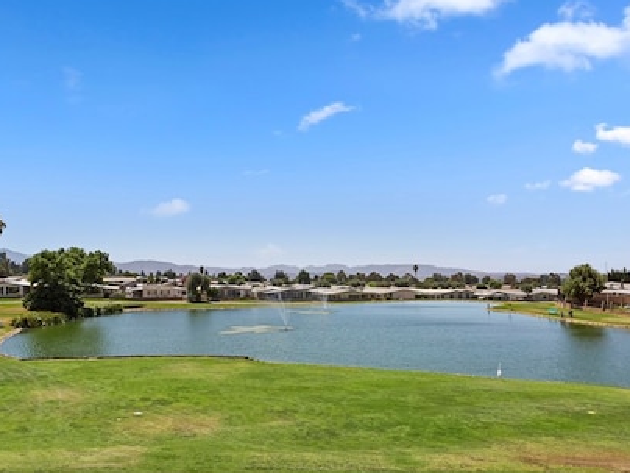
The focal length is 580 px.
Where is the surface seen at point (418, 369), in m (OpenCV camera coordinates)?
(6.45, 8.51, 37.45)

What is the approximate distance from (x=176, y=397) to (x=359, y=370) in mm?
11033

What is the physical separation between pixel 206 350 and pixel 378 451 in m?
33.0

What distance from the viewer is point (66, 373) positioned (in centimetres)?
2761

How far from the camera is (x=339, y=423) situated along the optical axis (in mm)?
18653

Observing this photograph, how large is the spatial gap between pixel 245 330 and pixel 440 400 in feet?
153

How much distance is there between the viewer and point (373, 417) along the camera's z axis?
1946 centimetres

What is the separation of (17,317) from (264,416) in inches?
2301

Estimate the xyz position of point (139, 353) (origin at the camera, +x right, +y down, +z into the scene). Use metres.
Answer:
(-14.07, 9.43, 44.45)

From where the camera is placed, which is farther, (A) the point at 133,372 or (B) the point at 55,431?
(A) the point at 133,372

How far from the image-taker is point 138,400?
2127 centimetres

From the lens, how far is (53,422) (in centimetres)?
1771

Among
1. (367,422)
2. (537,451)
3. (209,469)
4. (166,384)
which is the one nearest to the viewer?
(209,469)

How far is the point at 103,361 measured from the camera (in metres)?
33.5

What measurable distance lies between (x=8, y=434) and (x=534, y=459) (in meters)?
14.6

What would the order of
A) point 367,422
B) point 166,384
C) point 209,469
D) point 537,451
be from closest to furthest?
1. point 209,469
2. point 537,451
3. point 367,422
4. point 166,384

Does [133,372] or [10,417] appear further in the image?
[133,372]

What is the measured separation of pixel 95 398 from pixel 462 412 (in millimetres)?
13582

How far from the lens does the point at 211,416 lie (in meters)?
19.2

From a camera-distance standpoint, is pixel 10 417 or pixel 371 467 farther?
pixel 10 417

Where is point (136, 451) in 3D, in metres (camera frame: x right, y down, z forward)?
(-4.68, 5.66, 14.46)

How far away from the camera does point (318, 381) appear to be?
26.2m

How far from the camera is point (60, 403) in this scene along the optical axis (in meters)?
20.4
